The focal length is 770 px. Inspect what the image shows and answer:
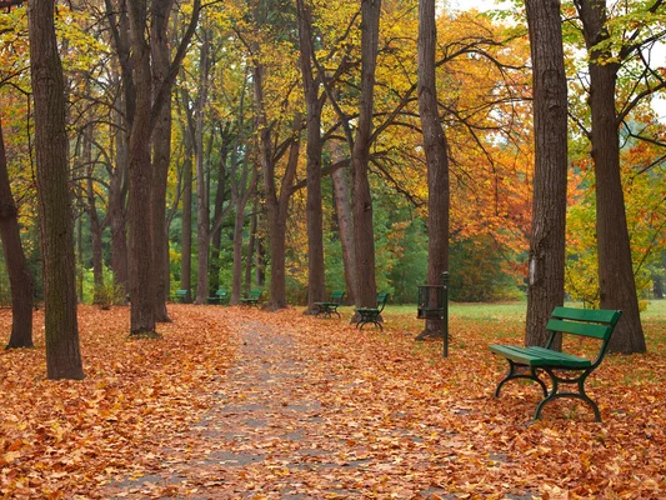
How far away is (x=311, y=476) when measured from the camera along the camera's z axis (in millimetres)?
5617

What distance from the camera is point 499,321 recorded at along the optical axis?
25.7 metres

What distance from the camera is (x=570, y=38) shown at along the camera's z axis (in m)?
15.4

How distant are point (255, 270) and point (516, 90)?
27.2m

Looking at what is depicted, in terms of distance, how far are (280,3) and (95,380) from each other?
67.0 feet

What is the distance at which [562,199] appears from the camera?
1025 centimetres

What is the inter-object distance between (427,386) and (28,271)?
27.2 feet

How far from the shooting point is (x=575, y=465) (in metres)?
5.60

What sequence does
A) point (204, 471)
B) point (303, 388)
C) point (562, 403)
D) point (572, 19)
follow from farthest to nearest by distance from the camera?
1. point (572, 19)
2. point (303, 388)
3. point (562, 403)
4. point (204, 471)

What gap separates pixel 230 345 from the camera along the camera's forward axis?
1544 centimetres

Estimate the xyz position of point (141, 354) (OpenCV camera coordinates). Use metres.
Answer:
(-3.32, 1.81, 13.32)

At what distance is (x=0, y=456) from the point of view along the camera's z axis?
5.74 m

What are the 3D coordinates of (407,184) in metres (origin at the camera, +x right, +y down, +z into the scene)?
(2.65, -2.32, 27.12)

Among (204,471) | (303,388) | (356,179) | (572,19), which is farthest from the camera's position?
(356,179)

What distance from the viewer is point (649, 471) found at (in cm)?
544

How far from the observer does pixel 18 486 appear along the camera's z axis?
16.9 ft

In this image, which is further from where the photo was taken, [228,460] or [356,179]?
[356,179]

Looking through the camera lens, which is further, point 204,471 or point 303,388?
point 303,388

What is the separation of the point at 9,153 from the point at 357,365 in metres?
22.1

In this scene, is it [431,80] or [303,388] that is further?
[431,80]

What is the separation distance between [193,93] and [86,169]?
935cm

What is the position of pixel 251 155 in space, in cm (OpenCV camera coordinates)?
(-366, -425, 3457)

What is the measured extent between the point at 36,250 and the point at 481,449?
24.4 metres
